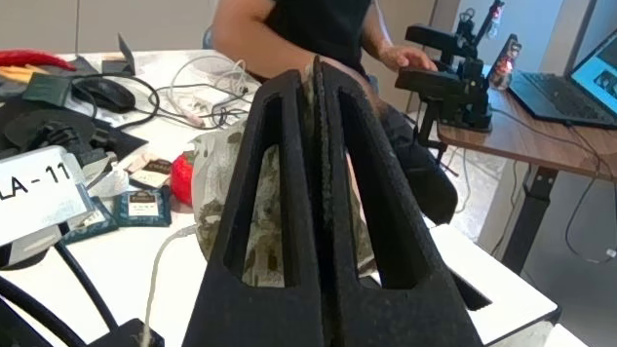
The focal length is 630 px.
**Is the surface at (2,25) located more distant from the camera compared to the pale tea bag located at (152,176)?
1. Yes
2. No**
1. Yes

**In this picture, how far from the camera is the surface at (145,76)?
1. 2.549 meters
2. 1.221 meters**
2. 1.221 meters

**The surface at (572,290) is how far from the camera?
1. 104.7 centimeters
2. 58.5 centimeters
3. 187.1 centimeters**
3. 187.1 centimeters

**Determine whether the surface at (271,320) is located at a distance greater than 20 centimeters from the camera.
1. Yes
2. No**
2. No

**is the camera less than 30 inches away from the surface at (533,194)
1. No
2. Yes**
1. No

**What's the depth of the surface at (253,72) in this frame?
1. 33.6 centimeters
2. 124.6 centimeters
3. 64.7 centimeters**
2. 124.6 centimeters

